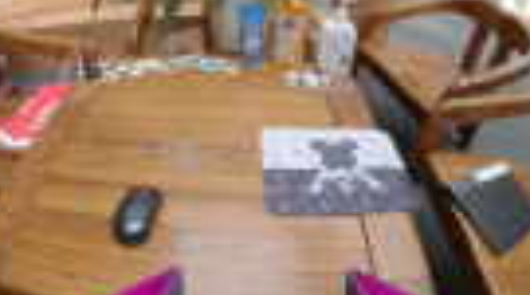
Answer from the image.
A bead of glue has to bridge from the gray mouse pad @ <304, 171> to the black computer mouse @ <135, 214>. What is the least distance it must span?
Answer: approx. 148mm
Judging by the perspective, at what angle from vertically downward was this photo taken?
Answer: approx. 50 deg
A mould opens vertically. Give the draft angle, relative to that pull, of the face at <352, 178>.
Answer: approx. 88 deg
